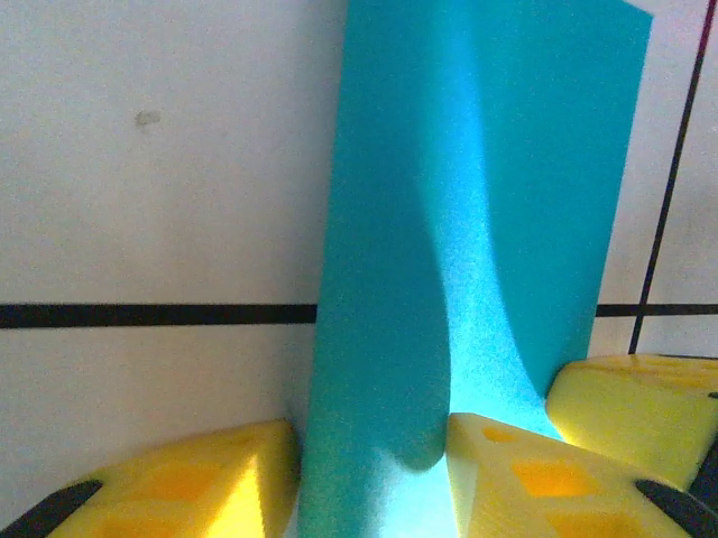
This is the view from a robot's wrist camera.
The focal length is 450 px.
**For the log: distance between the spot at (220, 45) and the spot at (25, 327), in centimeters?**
5.1

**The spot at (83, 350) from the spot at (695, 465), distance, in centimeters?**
11.7

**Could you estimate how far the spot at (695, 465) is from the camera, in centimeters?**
9.0

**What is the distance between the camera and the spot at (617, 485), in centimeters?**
6.2

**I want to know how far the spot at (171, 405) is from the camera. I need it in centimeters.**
7.6

